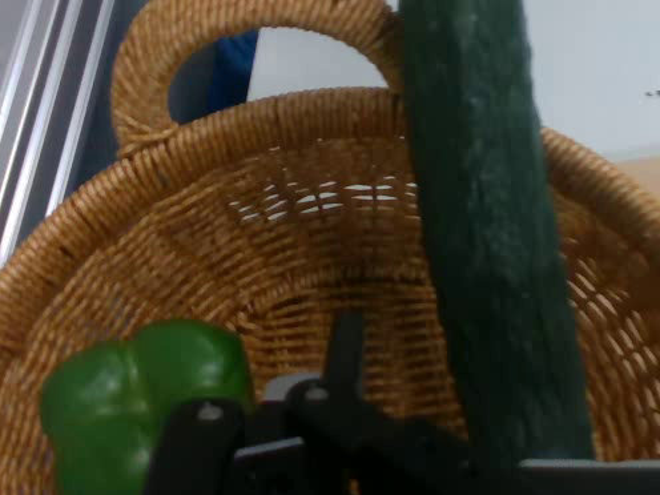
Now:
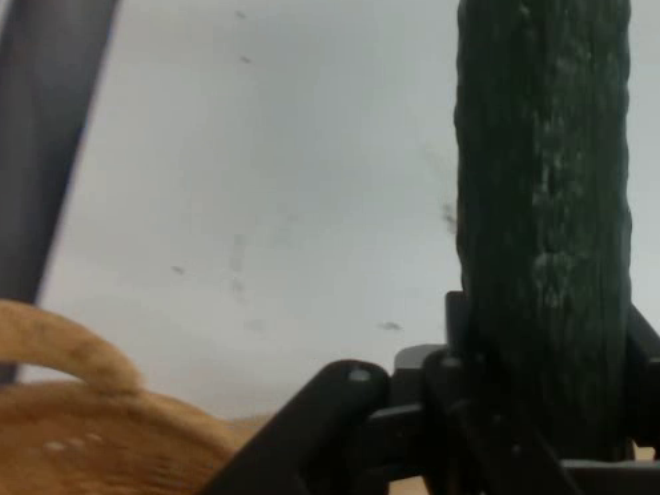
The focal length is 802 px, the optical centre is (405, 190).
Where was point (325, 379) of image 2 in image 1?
on the gripper
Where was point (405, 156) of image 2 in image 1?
out of view
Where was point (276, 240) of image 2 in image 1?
hidden
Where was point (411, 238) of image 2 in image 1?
out of view
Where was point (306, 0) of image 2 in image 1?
out of view
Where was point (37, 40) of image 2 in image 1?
out of view
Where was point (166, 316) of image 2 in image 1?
hidden
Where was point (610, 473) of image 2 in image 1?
on the gripper
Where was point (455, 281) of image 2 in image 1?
out of view
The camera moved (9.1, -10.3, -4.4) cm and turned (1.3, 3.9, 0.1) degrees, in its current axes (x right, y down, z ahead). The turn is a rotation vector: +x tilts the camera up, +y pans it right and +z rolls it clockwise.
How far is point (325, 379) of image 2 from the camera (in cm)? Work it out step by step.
Match in image 1: it moves with the camera, so can't triangulate
Depth: about 12.9 cm
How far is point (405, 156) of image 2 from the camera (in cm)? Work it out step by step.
Match in image 1: out of view, so can't triangulate
Depth: about 43.7 cm
